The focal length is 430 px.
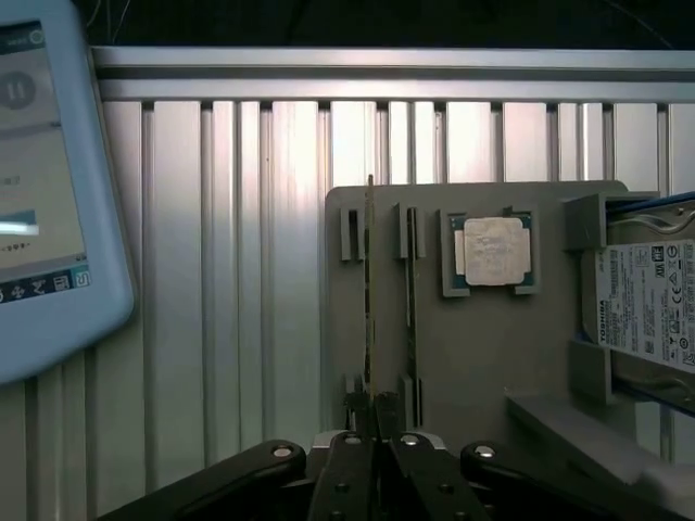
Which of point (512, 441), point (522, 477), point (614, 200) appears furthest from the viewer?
point (512, 441)

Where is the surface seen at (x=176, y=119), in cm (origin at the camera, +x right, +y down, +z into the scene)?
(-11.5, -9.9, 28.9)

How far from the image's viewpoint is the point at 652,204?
22.3 centimetres

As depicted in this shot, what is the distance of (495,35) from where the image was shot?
111.9cm

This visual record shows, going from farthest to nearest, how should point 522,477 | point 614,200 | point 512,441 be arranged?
1. point 512,441
2. point 614,200
3. point 522,477

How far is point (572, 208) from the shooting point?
0.28 meters

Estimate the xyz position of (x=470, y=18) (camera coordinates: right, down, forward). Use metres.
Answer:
(0.328, -0.652, 1.117)

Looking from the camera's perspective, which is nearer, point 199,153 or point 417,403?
point 417,403

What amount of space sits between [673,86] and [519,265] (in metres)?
0.18

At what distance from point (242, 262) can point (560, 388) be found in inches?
9.06

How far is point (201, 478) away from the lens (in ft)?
0.28

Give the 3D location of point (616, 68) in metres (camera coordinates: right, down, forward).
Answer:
(0.191, -0.139, 0.299)

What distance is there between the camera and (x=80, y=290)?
0.816 ft

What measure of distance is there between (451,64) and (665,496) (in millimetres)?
267

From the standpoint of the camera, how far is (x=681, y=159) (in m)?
0.30

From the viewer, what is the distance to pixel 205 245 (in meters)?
0.29

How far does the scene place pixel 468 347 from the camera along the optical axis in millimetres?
282

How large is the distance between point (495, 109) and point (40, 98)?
0.29 meters

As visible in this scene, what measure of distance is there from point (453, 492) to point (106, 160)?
0.883 feet

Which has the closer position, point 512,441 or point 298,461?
point 298,461

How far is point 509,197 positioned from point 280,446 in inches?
9.52

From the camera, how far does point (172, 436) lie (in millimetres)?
285

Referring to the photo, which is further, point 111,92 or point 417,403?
point 111,92
